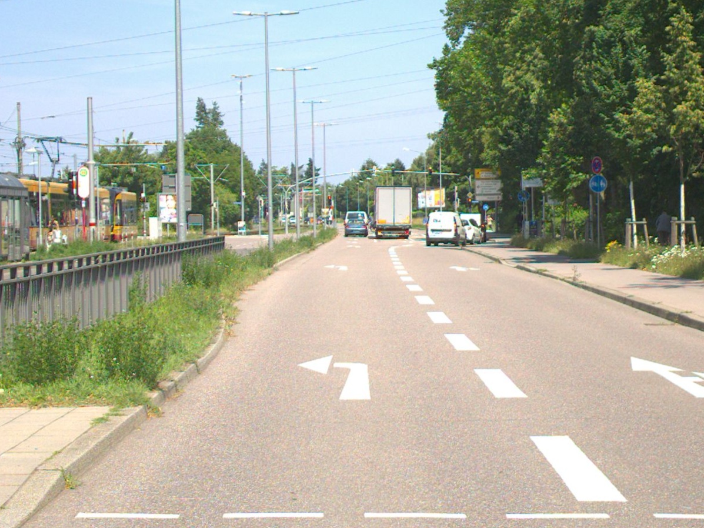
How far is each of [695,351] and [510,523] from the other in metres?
13.0

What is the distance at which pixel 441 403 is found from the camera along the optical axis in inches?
633

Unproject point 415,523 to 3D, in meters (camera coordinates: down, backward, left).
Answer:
(1.26, -9.84, -0.31)

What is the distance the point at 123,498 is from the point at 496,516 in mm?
2056

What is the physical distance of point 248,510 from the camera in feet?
33.9

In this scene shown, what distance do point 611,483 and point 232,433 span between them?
11.2ft

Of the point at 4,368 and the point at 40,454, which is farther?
the point at 4,368

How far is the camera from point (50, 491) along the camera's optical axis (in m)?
10.4

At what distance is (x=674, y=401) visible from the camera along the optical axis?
16.3 m

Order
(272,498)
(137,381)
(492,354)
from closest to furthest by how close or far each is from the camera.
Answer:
(272,498), (137,381), (492,354)

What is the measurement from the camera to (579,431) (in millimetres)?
13909

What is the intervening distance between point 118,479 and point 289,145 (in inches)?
2362

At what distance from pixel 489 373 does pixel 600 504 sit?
28.0 feet

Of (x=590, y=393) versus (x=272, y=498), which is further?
(x=590, y=393)

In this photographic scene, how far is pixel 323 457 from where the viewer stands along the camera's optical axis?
12512 mm

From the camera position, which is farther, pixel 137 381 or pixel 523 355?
pixel 523 355

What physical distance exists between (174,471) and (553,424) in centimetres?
358

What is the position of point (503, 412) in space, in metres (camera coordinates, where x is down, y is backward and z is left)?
(1.12, -15.32, -1.16)

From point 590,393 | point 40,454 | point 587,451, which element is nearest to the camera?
point 40,454

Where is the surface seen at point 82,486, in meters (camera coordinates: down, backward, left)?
(1.19, -10.90, 1.45)

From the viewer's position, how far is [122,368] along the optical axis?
15.9m

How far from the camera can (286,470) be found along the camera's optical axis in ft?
38.8

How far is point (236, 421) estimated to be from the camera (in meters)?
14.8
